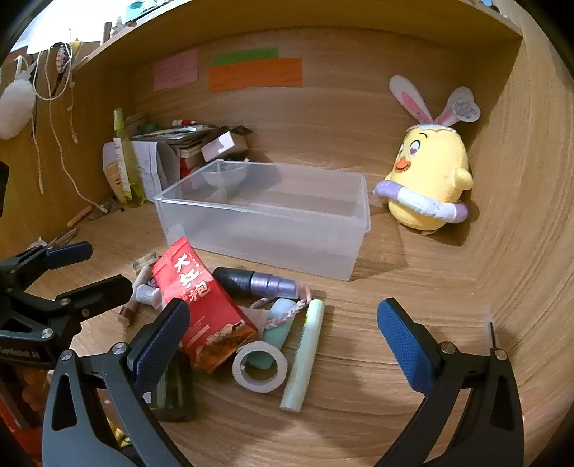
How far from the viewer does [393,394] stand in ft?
0.431

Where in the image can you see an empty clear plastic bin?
[266,218]

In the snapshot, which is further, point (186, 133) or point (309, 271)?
point (186, 133)

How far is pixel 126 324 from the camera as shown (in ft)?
0.580

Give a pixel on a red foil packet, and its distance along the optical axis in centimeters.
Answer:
[205,305], 16.6 centimeters

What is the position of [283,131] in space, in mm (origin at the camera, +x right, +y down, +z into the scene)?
(2, -222, 425)

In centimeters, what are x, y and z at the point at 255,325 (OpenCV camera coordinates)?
(-2.3, 7.4, 17.6)

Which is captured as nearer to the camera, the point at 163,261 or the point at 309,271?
the point at 163,261

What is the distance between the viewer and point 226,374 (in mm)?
154

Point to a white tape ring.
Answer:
(260, 366)

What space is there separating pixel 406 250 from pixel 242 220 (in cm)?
23.4

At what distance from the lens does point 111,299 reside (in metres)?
0.102

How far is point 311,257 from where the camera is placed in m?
0.238

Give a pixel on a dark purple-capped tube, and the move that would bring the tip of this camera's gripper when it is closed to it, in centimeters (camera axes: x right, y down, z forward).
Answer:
(258,284), offset (-2.4, 0.8, 7.9)

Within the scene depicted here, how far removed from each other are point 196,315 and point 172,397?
0.072 metres

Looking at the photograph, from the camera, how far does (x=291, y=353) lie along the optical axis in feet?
0.567

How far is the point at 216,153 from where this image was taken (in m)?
0.404

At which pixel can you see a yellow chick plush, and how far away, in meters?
(427, 186), 0.256 meters

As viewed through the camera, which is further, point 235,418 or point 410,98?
point 410,98

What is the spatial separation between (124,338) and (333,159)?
46.1 centimetres

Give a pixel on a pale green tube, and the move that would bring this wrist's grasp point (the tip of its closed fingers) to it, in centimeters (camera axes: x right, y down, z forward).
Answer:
(305, 352), offset (1.7, 5.4, 3.0)

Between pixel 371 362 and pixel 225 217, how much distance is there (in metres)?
0.208

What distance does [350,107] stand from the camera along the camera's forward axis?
36.1cm
